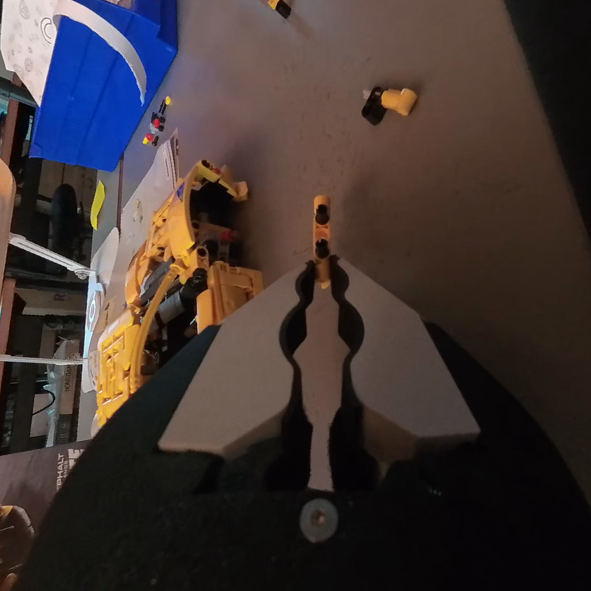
Which one is less deep in the scene, point [180, 402] or point [450, 173]?
Answer: Point [180, 402] is in front.
distance camera point [528, 153]
I need it in centimetres.
Answer: 10.3 centimetres.
Which has the larger distance to the camera, point [490, 434] or point [482, 8]?
Answer: I think point [482, 8].
Roughly how far is point [482, 8] from point [528, 153] in the actual scene? I need it in centimetres.
Answer: About 6.7 centimetres apart.
